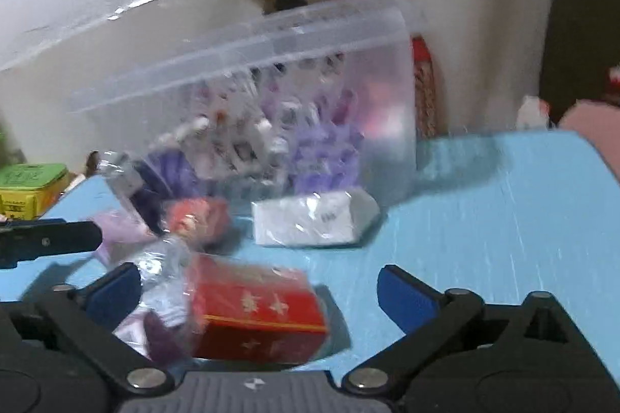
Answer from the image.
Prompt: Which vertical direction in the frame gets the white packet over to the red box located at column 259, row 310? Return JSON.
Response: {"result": "down"}

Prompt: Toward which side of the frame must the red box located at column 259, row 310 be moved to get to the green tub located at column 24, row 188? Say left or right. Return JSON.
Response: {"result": "left"}

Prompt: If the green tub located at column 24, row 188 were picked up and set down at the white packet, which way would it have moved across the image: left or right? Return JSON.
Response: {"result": "right"}

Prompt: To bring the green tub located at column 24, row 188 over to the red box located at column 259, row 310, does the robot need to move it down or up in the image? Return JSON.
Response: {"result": "down"}

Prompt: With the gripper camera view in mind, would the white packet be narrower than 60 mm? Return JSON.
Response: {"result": true}

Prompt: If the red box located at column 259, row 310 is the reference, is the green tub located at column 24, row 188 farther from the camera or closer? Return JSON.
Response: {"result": "farther"}

